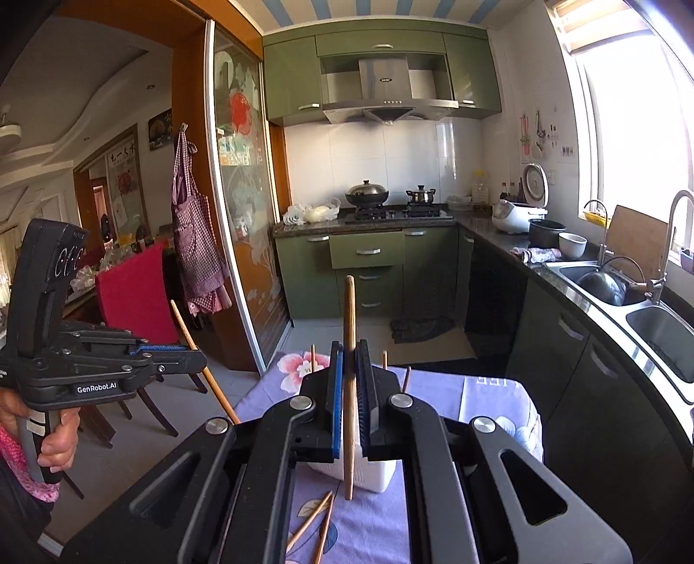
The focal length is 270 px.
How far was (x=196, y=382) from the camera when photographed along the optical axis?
4.717 feet

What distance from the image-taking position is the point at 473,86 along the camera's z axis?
1.372m

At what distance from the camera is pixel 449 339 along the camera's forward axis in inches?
69.99

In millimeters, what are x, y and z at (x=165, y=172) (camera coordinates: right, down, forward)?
(-1895, -1213, 2168)

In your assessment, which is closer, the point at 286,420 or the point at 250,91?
the point at 286,420

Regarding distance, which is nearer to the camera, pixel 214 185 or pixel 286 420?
pixel 286 420

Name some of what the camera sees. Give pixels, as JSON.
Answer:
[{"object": "lighter chopstick", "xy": [349, 369]}]

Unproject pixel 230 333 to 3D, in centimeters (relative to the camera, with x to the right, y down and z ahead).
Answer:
(-69.5, 28.7, 151.5)

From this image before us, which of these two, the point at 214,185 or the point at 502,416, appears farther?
the point at 214,185

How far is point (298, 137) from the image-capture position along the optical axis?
6.571 ft

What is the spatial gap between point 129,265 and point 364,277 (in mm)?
1457

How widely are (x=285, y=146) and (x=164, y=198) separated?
1477mm

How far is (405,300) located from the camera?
193.4cm

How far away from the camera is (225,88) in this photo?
1084 millimetres

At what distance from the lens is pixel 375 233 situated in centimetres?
164.3

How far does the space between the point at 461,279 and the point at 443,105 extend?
1.216 m

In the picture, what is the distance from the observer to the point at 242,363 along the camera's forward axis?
1620 millimetres

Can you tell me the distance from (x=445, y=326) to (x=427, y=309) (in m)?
0.191
